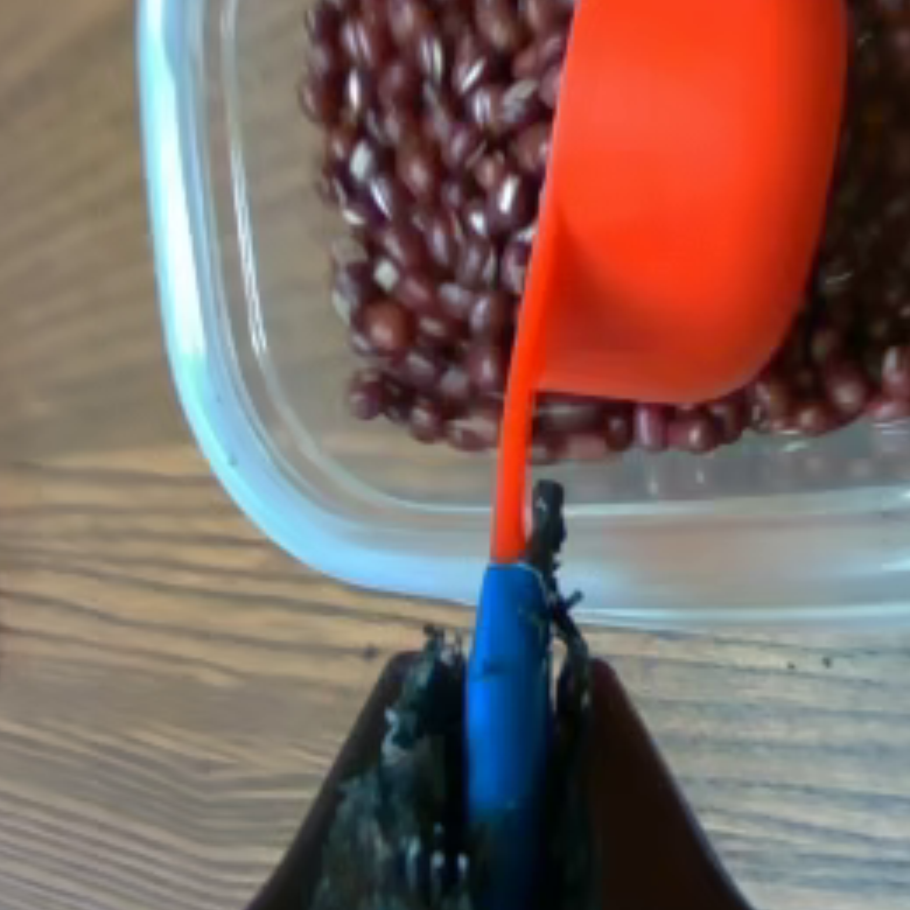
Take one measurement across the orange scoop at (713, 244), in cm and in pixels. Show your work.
Physical size: about 3.1 cm
Opposite edges: (541, 213), (810, 262)
Size in pixels = sqrt((810 - 541)^2 + (262 - 213)^2) = 273 px
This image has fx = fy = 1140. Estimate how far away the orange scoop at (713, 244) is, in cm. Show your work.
Depth = focal length * physical size / size in pixels = 1140 * 3.1 / 273 = 12.9 cm
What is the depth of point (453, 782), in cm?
7.2
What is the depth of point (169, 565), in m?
0.271
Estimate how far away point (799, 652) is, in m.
0.183
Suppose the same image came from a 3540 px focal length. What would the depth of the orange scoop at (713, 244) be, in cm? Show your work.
Depth = focal length * physical size / size in pixels = 3540 * 3.1 / 273 = 40.2 cm
